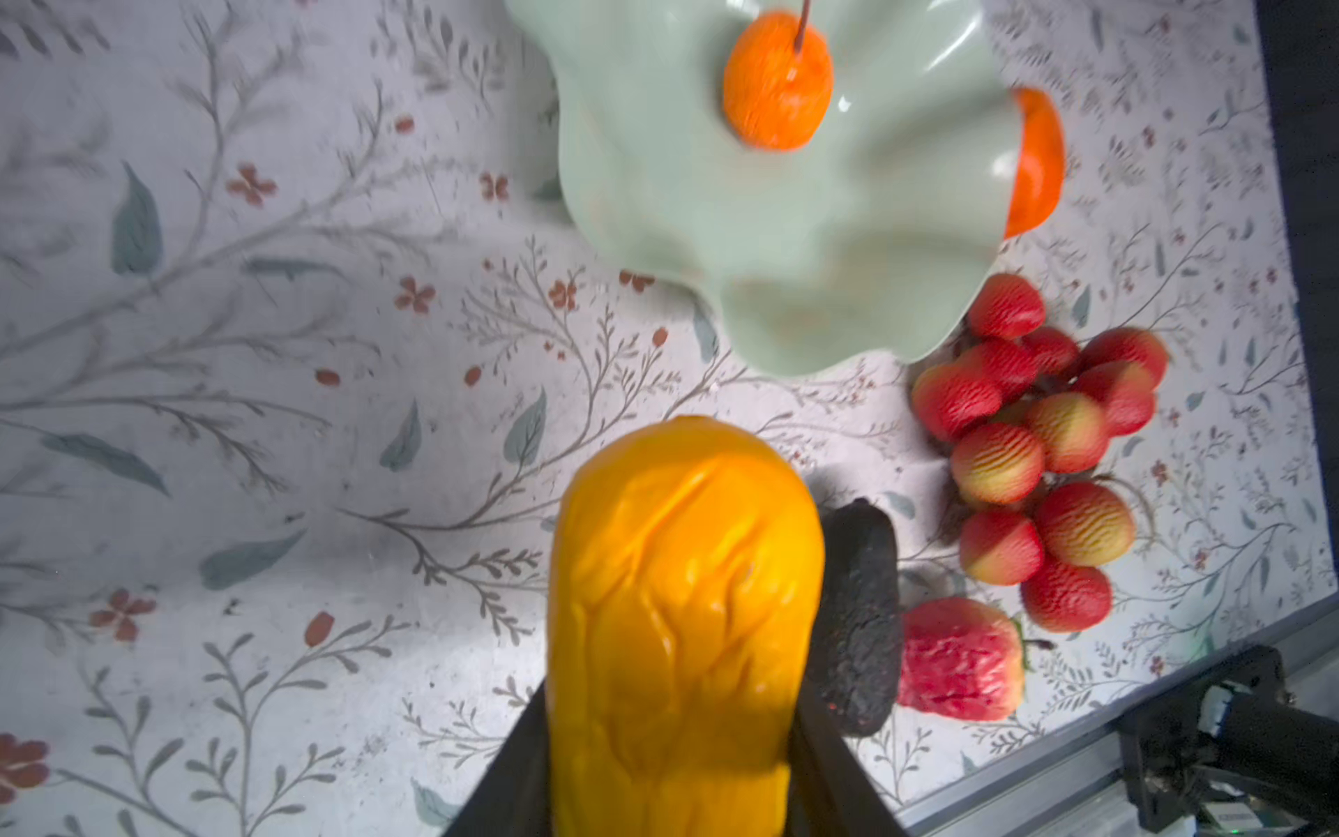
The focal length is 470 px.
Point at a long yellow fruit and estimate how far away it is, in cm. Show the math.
Location: (685, 579)
Edges: (548, 625), (809, 630)
Size in pixels = √((809 - 548)² + (630 - 625)²) = 261 px
True size ≈ 3.8 cm
Distance = focal length × true size / size in pixels = 470 × 3.8 / 261 = 6.8 cm
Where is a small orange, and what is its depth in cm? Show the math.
Location: (778, 71)
Edges: (722, 100), (832, 63)
Size in pixels = √((832 - 722)² + (100 - 63)²) = 116 px
True size ≈ 5.0 cm
Distance = focal length × true size / size in pixels = 470 × 5.0 / 116 = 20.3 cm
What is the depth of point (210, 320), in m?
0.16
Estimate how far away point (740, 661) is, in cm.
6.6
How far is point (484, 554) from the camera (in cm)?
18.8
